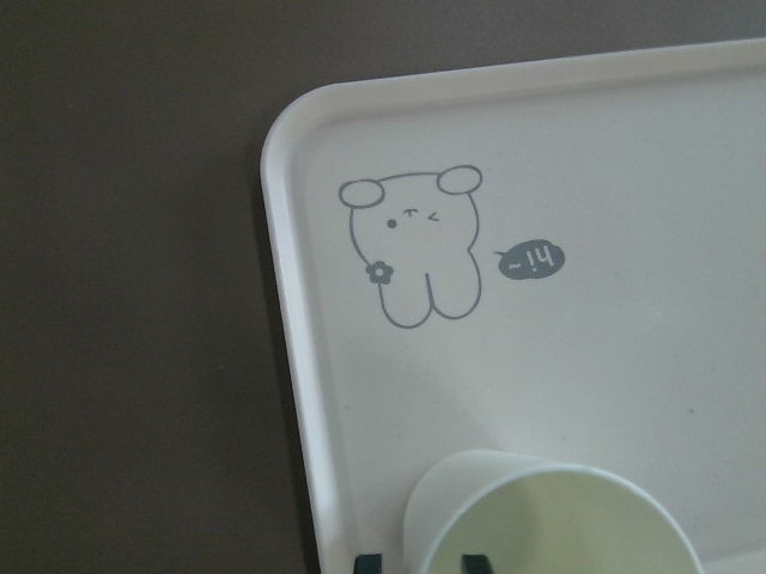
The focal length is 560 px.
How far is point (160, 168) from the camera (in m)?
0.220
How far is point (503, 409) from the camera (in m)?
0.222
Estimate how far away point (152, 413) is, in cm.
21.0
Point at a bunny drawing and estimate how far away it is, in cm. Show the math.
Location: (413, 257)
Endpoints: (409, 173), (429, 318)
Size in pixels = √((429 - 409)² + (318 - 173)²) = 146 px
Actual size ≈ 6.0 cm
Depth = focal length · actual size / size in pixels = 560 · 6.0 / 146 = 23.0 cm
